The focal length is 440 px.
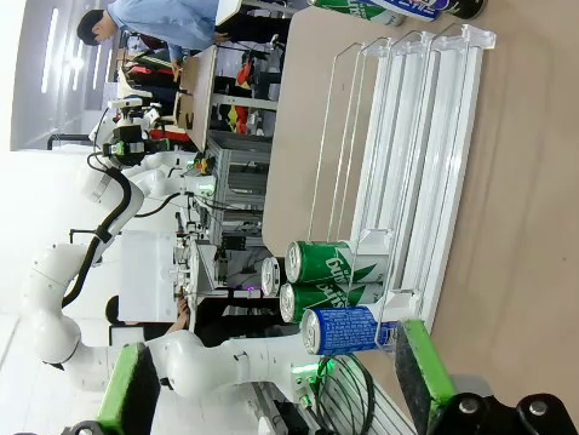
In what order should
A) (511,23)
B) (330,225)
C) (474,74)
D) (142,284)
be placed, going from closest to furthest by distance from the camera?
(511,23)
(474,74)
(330,225)
(142,284)

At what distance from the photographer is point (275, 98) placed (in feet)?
10.182

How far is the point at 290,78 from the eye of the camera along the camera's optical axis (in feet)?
3.348

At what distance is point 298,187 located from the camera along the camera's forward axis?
92.8 centimetres

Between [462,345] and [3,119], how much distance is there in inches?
166.76

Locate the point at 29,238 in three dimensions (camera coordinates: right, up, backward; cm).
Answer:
(-245.0, -19.1, -367.2)

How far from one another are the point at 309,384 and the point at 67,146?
3951 mm

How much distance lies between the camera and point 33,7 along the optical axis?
11.323 ft

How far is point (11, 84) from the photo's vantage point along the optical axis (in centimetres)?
336.8

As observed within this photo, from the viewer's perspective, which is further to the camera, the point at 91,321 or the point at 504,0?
the point at 91,321

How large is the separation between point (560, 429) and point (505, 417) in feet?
0.050

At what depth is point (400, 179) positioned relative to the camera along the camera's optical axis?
1.845 ft

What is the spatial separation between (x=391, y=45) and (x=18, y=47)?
4.100 metres

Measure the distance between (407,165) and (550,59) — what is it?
241 mm

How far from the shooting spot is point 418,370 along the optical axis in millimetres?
112

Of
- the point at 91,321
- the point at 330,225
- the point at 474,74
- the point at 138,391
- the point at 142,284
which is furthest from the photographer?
the point at 91,321

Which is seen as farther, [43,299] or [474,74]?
[43,299]

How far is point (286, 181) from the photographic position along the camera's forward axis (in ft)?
3.268

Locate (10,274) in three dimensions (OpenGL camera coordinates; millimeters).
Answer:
(-2698, -543, -3656)

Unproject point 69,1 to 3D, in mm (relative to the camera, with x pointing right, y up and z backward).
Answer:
(-2631, 2546, -4366)

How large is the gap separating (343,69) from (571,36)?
0.472 m

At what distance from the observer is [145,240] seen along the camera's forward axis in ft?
9.333

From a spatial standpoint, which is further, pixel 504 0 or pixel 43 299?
pixel 43 299
